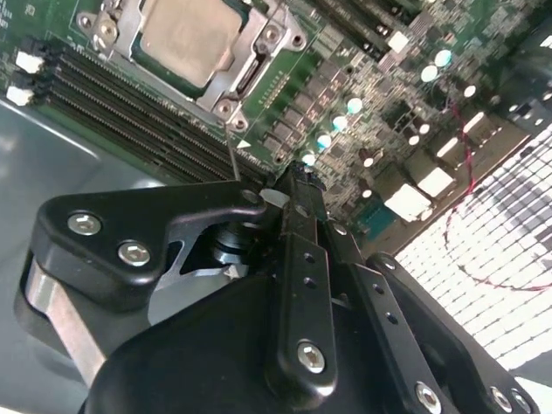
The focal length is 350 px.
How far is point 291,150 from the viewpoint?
8.40 inches

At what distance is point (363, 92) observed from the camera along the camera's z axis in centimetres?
19.3

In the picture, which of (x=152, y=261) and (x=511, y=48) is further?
(x=511, y=48)

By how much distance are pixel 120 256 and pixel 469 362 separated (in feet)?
0.27

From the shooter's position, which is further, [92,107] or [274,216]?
[92,107]

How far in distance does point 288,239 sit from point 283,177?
0.06m

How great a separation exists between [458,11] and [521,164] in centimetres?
8.2

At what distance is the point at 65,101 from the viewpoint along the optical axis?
0.20 meters

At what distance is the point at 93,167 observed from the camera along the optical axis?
0.665 ft

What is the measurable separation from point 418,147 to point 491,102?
1.70 inches

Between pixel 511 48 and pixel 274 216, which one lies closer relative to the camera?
pixel 274 216

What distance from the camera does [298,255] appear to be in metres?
0.09

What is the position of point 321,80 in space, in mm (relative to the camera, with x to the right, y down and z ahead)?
(25, -68, 185)

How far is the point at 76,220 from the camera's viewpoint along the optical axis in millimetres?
70

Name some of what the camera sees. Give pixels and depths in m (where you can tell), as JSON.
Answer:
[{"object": "cover", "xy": [260, 51], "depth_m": 0.181}, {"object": "thin wire lever", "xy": [231, 155]}, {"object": "cpu", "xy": [191, 37], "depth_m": 0.172}]

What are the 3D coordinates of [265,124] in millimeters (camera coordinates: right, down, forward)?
(-6, -49, 204)

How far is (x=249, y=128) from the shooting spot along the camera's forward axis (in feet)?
0.68

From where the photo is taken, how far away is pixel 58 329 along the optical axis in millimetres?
70
